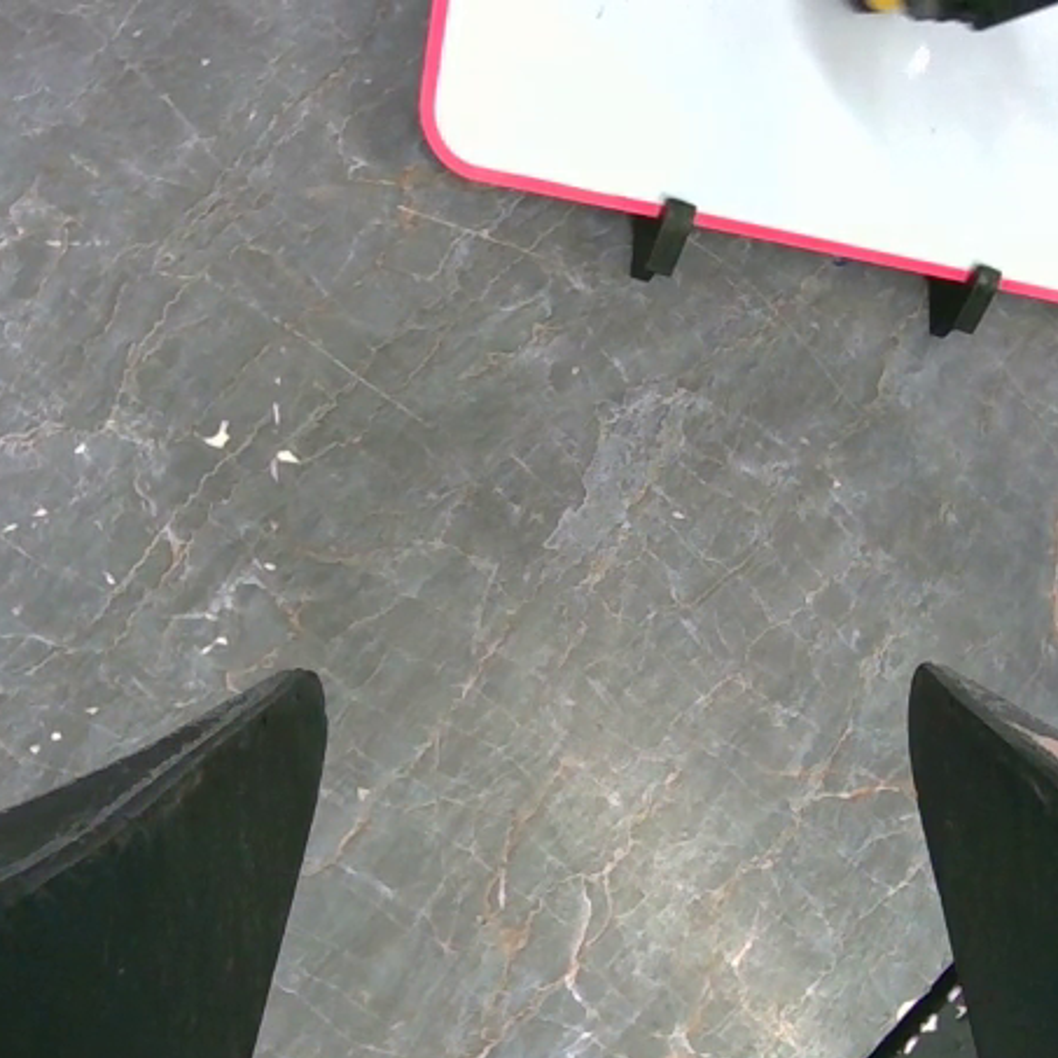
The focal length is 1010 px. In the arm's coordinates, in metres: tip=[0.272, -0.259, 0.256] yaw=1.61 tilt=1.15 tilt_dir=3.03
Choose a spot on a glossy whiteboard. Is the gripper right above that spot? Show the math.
Glossy whiteboard: pixel (1033, 145)
Going straight down, the gripper lands at: (415, 763)
Offset right in the picture ≈ 0.253 m
Offset up in the picture ≈ 0.268 m
Picture right, in the arm's axes = (cos(yaw), sin(yaw)) = (cos(1.61), sin(1.61)) = (-0.039, 0.999)
Picture up, in the arm's axes = (-sin(yaw), cos(yaw)) = (-0.999, -0.039)
Move = offset right · picture right + offset up · picture up = 0.253 · (-0.039, 0.999) + 0.268 · (-0.999, -0.039) = (-0.278, 0.242) m
Target = tip + move = (0.272, -0.259) + (-0.278, 0.242) = (-0.006, -0.017) m
Distance to move = √((-0.278)² + 0.242²) = 0.369 m
Lined up (within 0.02 m)? 0.369 ≥ 0.02, so no
